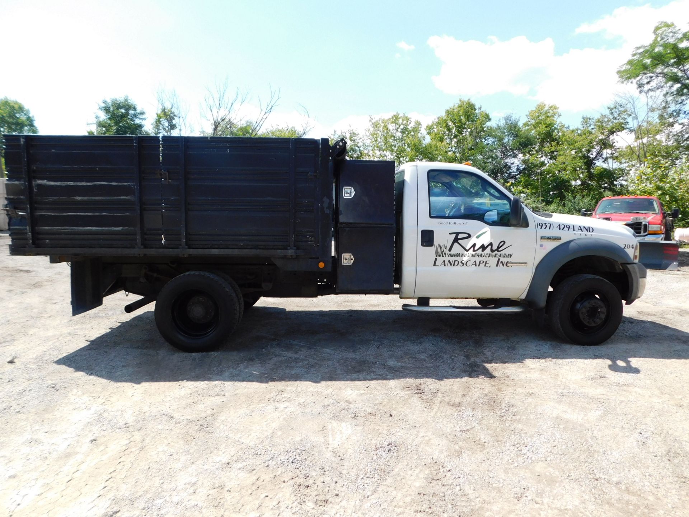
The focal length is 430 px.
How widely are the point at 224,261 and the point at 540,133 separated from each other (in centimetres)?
3956

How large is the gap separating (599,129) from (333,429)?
4005cm

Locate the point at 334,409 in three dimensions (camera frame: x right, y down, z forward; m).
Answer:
(-0.09, 1.33, 3.79)

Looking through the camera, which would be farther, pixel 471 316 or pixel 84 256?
pixel 471 316

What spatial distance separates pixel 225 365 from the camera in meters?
4.81

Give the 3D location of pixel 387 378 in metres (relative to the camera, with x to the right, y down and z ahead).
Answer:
(0.45, 1.25, 4.46)

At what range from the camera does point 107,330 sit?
6160 mm

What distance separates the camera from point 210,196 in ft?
16.1

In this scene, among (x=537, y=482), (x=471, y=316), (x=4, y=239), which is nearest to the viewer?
(x=537, y=482)

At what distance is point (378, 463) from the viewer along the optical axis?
3004mm

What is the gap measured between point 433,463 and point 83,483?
2.32m

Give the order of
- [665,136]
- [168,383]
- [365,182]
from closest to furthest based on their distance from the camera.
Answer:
[168,383]
[365,182]
[665,136]

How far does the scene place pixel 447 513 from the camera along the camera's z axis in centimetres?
251

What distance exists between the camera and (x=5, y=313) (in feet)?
23.1

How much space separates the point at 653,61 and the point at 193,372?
90.9 feet

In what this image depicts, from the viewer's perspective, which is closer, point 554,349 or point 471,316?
point 554,349

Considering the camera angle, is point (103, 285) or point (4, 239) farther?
point (4, 239)

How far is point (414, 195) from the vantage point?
5.34 metres

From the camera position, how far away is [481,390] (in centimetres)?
421

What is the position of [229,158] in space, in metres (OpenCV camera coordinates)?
(-1.32, -1.14, 4.89)

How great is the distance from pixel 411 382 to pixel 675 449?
7.05 feet

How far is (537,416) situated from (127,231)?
15.2ft

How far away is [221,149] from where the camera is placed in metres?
4.89
